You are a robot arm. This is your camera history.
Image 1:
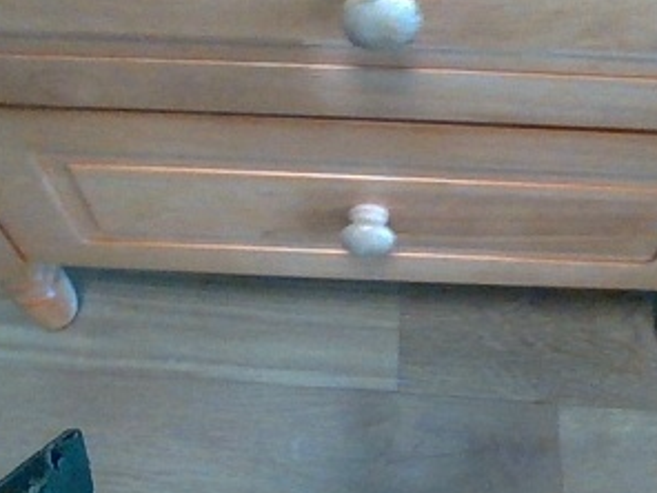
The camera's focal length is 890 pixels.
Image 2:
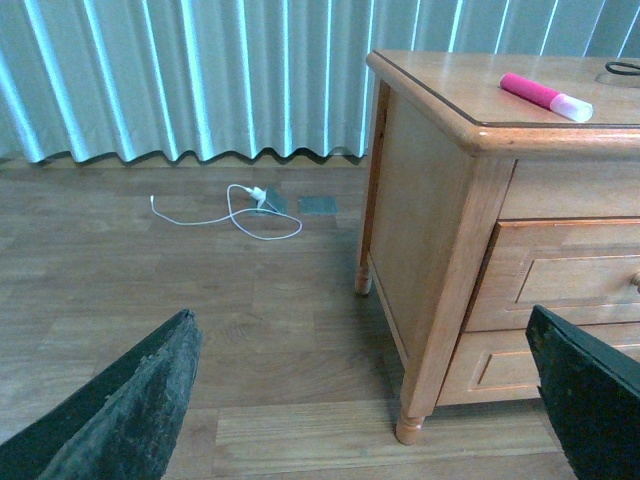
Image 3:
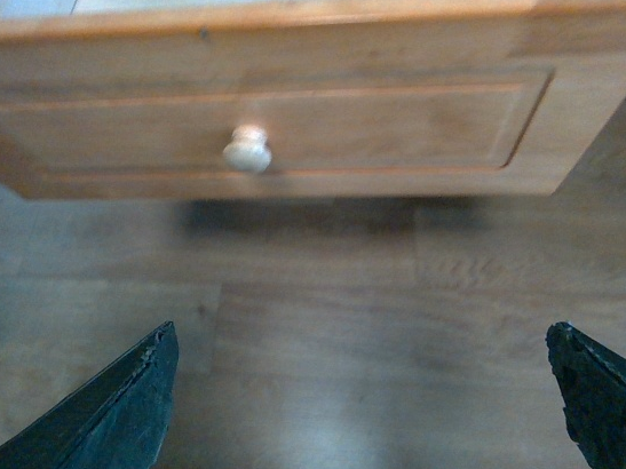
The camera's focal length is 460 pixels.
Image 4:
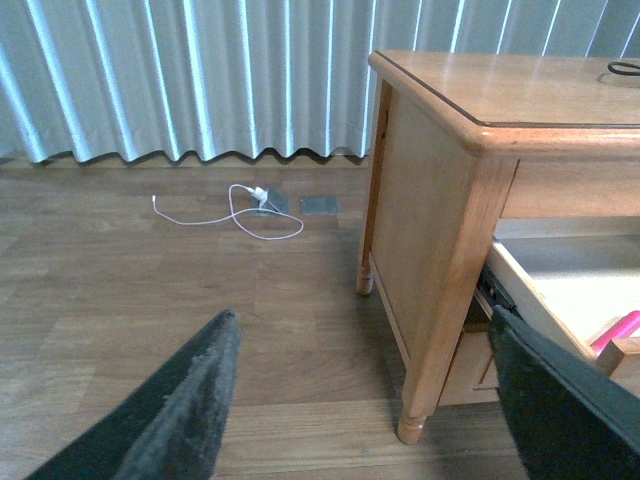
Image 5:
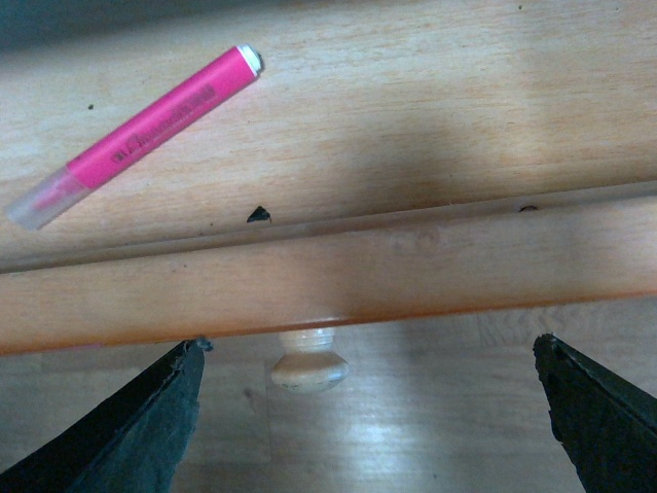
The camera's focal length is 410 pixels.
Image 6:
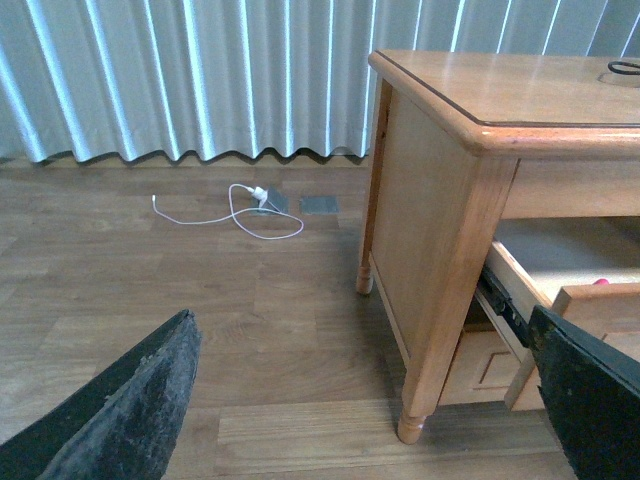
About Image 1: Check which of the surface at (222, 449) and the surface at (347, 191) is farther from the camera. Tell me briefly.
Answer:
The surface at (222, 449), by depth.
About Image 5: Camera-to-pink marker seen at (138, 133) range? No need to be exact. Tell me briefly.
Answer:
Estimated at 7 inches.
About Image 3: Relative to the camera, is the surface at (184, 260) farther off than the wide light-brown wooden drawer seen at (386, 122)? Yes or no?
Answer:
yes
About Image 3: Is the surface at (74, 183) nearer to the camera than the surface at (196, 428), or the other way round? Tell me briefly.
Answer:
That would be the surface at (74, 183).
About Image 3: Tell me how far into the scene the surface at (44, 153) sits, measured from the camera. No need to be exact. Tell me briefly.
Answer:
The camera is 11 inches from the surface at (44, 153).
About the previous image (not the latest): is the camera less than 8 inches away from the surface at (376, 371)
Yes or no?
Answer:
no
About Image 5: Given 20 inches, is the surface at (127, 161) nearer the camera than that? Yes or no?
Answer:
yes
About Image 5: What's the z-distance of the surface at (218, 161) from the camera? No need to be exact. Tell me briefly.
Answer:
I'd estimate 7 inches.
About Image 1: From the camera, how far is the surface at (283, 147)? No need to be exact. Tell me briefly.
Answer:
I'd say 15 inches.
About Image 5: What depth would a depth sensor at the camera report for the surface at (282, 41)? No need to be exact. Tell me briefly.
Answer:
The depth is 8 inches.
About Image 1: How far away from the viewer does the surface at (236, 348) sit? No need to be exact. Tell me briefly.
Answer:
Around 23 inches.
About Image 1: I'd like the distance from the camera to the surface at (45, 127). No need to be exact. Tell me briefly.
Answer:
Maybe 15 inches.
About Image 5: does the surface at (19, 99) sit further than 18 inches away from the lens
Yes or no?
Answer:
no
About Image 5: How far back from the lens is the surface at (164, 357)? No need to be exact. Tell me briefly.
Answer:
About 3 inches.
